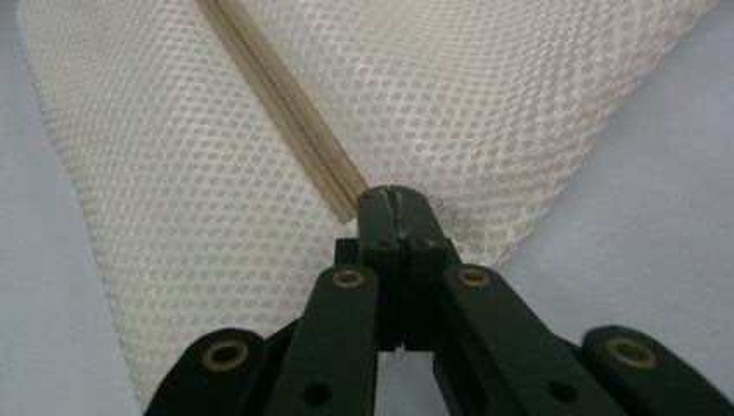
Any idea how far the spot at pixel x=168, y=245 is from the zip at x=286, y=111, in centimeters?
around 5.6 cm

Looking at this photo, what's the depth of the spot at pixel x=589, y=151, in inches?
around 4.3 in

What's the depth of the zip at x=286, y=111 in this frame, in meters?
around 0.128 m

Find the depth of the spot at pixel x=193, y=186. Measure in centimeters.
around 11.2 cm

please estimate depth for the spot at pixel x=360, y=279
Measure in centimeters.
around 7.2 cm

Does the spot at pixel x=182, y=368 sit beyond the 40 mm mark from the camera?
yes

